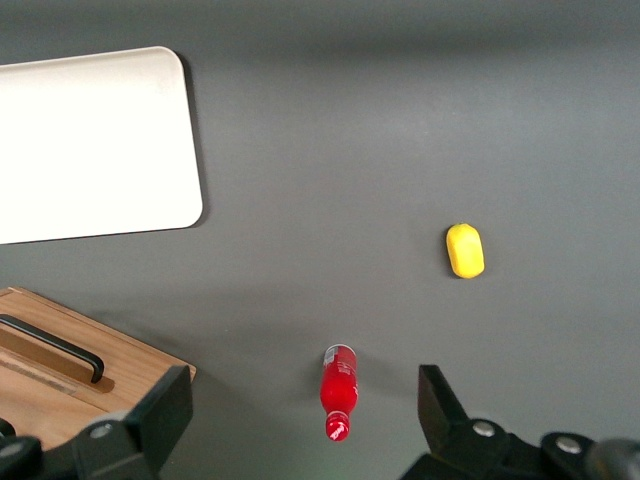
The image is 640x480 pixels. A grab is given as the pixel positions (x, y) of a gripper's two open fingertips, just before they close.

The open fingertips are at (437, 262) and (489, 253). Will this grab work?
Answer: Yes

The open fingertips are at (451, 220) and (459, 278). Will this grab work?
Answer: Yes

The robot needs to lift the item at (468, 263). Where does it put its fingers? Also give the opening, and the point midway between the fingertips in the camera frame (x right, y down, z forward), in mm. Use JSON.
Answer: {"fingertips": [[440, 253], [483, 244]], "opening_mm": 64, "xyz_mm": [205, 13, 576]}

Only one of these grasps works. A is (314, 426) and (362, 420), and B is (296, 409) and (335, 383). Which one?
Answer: A

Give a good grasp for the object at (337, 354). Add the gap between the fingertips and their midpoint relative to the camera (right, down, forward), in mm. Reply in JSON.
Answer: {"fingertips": [[321, 418], [354, 415]], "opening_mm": 42, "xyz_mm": [16, 222, 482]}

